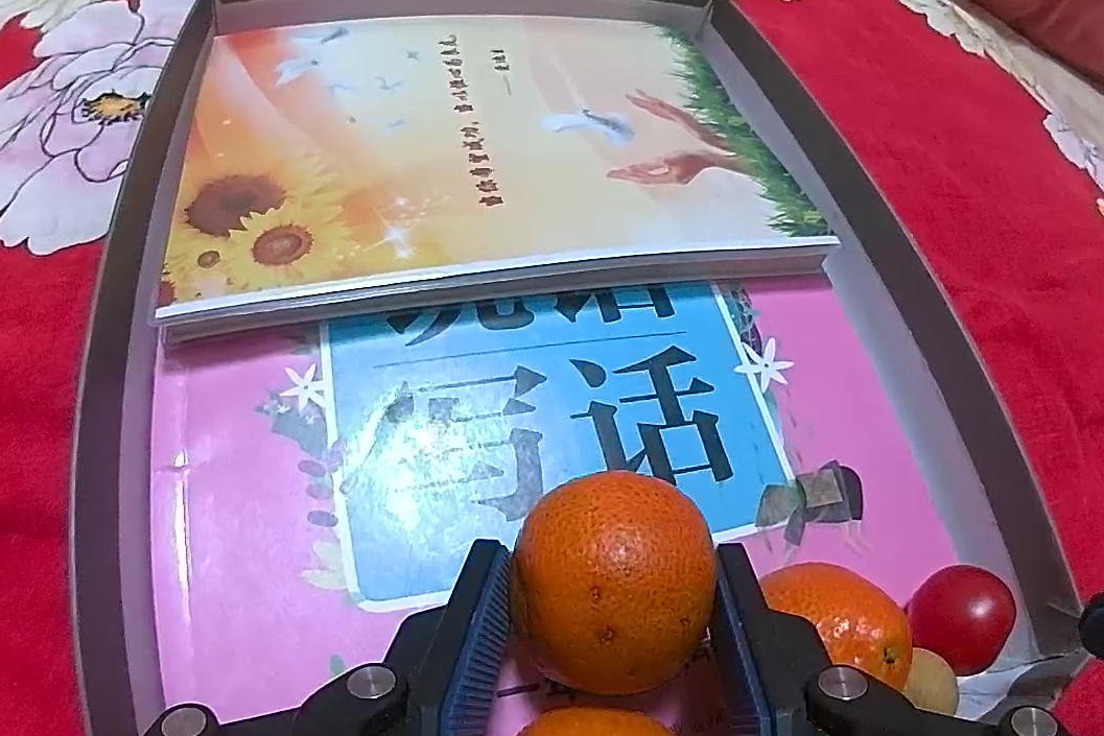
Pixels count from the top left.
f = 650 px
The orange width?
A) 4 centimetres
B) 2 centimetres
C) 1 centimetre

A)

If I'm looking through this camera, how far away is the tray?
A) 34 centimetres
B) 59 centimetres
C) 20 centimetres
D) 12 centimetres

D)

